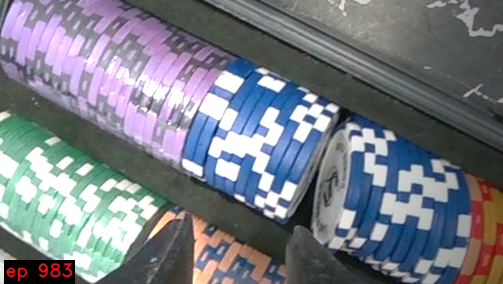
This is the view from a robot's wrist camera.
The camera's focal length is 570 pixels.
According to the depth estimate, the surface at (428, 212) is six inches from the camera.
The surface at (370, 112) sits six inches from the camera.
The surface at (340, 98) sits six inches from the camera.
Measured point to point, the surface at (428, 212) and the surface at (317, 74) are two inches apart.
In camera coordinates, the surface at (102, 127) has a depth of seven inches.
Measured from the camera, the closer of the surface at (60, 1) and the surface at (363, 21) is the surface at (60, 1).
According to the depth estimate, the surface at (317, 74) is seven inches from the camera.
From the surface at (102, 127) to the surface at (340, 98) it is three inches.
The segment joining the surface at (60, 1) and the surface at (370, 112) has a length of four inches.
